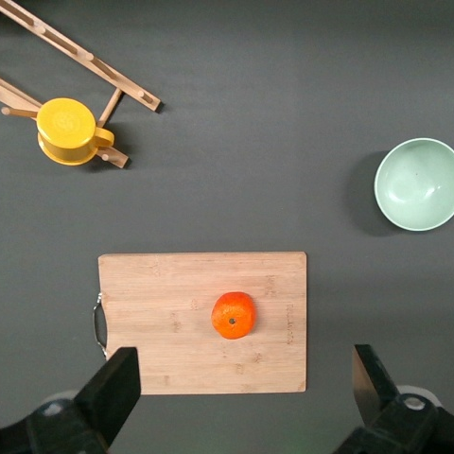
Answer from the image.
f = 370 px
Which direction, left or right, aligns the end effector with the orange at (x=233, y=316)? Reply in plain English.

Left, judging by the image.

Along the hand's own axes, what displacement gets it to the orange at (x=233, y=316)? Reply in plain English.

Shift 4.5 cm left, 9.6 cm down and 36.9 cm forward.

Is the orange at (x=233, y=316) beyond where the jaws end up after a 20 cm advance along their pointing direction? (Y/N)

Y

